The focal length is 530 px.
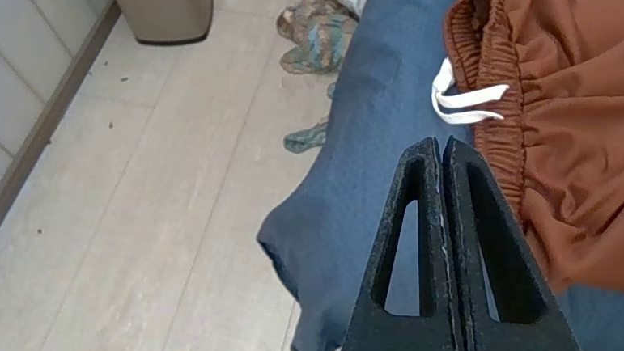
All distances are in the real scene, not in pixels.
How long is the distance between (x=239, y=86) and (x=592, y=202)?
0.946m

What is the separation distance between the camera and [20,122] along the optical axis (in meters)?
1.114

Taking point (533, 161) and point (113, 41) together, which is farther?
point (113, 41)

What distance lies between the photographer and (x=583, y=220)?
35.9 cm

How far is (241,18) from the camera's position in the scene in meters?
1.288

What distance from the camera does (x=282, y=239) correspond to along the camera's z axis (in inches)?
20.48

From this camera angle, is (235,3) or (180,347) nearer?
(180,347)

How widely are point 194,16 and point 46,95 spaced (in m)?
0.341

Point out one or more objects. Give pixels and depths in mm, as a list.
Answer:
- white drawstring (462, 103): 407 mm

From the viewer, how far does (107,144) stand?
1.157 m

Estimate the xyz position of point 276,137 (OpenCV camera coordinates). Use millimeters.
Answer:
(-72, -80, 1151)

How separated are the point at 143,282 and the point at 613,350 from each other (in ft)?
2.753

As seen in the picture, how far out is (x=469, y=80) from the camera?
42.5cm

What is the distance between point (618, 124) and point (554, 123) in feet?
0.192

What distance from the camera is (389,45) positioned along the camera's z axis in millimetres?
494

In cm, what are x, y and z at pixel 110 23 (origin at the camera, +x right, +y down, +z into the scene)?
(-45.5, -34.9, 128.4)

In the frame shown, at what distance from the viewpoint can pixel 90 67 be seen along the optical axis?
4.105 ft

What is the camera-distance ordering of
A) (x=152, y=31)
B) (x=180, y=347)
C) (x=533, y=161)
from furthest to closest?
1. (x=152, y=31)
2. (x=180, y=347)
3. (x=533, y=161)
